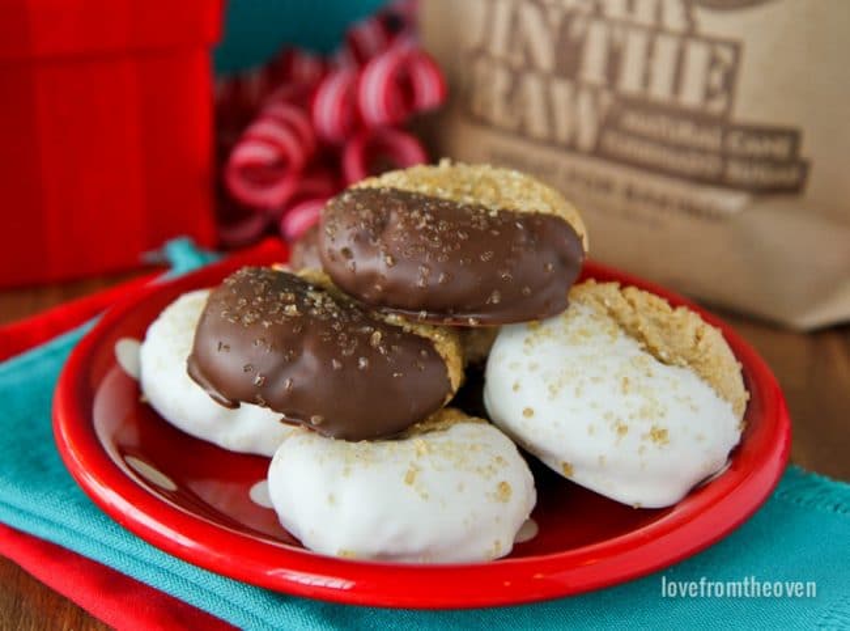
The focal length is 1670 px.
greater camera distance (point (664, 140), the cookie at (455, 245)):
Point (664, 140).
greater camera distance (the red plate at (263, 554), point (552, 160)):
Point (552, 160).
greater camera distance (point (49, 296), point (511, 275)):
Point (49, 296).
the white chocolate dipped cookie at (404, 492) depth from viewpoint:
0.367 metres.
